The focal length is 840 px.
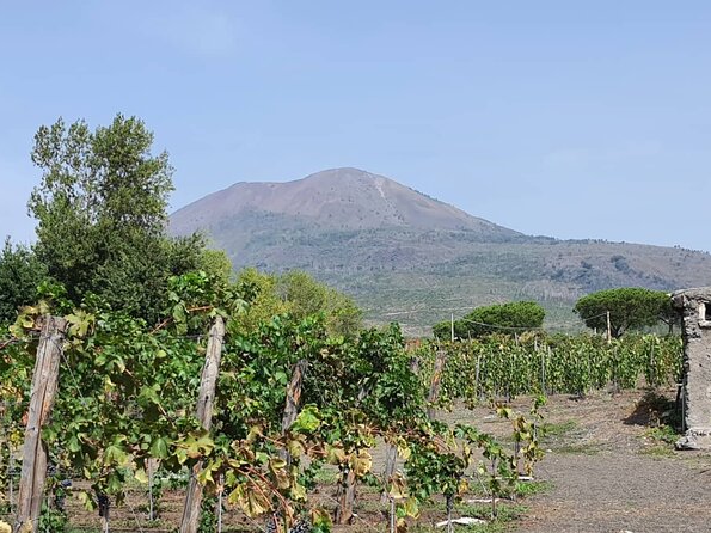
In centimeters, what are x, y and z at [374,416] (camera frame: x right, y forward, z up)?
(24, 1049, -186)

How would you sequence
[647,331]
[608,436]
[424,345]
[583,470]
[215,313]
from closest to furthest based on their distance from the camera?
1. [215,313]
2. [583,470]
3. [608,436]
4. [424,345]
5. [647,331]

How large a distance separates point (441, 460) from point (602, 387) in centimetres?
2223

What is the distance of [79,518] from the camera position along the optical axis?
11185mm

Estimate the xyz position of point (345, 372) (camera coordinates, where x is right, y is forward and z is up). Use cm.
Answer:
(-12, 1077, -135)

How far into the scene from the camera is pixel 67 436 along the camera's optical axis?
17.1 feet

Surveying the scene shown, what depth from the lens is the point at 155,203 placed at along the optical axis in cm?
3492

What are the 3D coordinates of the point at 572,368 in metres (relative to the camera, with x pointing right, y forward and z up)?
(7.67, 29.77, -3.60)

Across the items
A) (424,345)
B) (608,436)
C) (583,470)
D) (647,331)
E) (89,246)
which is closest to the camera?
(583,470)

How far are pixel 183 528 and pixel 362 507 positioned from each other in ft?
22.7

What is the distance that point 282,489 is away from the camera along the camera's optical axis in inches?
192

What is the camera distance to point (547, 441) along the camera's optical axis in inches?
807

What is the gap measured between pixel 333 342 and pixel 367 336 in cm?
117

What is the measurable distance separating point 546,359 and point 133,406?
82.2 ft

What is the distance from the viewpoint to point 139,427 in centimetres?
473

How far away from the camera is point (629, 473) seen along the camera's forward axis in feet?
49.5

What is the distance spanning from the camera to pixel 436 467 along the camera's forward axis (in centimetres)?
1018

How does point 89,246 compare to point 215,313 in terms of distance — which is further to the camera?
point 89,246

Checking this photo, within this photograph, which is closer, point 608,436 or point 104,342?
point 104,342

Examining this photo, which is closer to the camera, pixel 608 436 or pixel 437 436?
pixel 437 436

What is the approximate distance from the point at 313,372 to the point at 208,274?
4.17 m

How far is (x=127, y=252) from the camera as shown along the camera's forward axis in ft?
105

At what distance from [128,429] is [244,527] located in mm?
6091
